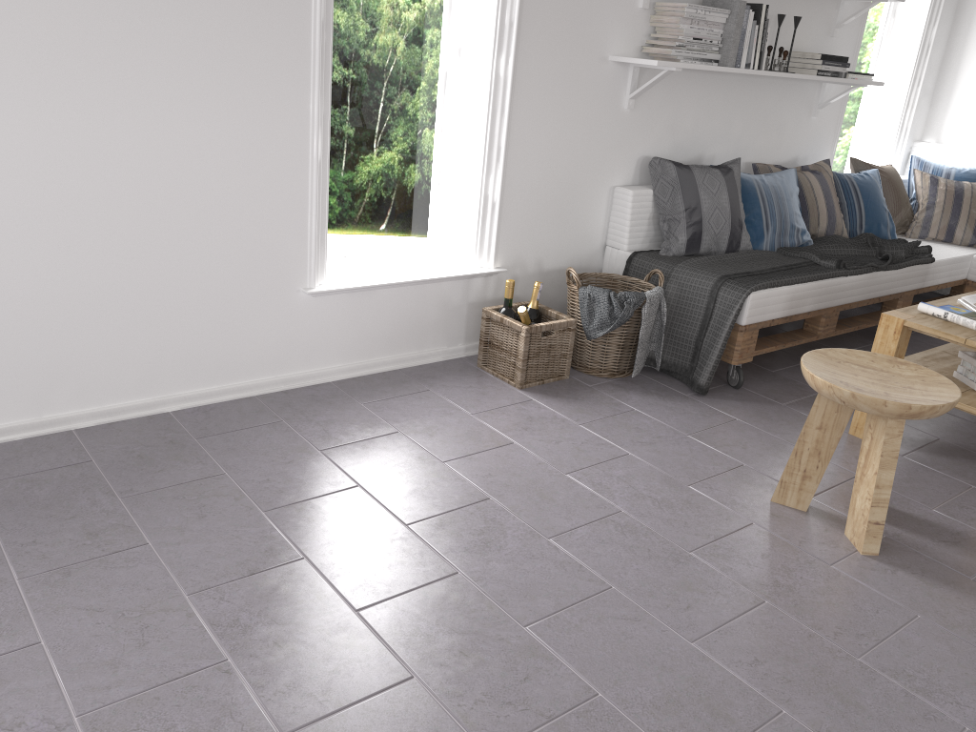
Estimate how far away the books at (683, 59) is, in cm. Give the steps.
Endpoints: (649, 56), (719, 60)
Physical size ≈ 30.4 cm
Size in the image = √((719 − 649)² + (60 − 56)²) = 70 px
Focal length ≈ 850 px
Depth = focal length × physical size ÷ size in the image = 850 × 30.4 ÷ 70 = 369.1 cm
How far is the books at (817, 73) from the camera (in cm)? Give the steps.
Endpoints: (787, 72), (847, 73)
Physical size ≈ 30.3 cm
Size in the image = √((847 − 787)² + (73 − 72)²) = 60 px
Depth = focal length × physical size ÷ size in the image = 850 × 30.3 ÷ 60 = 429.2 cm
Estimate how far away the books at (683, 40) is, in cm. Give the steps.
Endpoints: (648, 39), (721, 44)
Physical size ≈ 31.8 cm
Size in the image = √((721 − 648)² + (44 − 39)²) = 73 px
Depth = focal length × physical size ÷ size in the image = 850 × 31.8 ÷ 73 = 370.3 cm
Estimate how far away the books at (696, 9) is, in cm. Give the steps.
Endpoints: (653, 8), (729, 11)
Physical size ≈ 32.7 cm
Size in the image = √((729 − 653)² + (11 − 8)²) = 76 px
Depth = focal length × physical size ÷ size in the image = 850 × 32.7 ÷ 76 = 365.7 cm
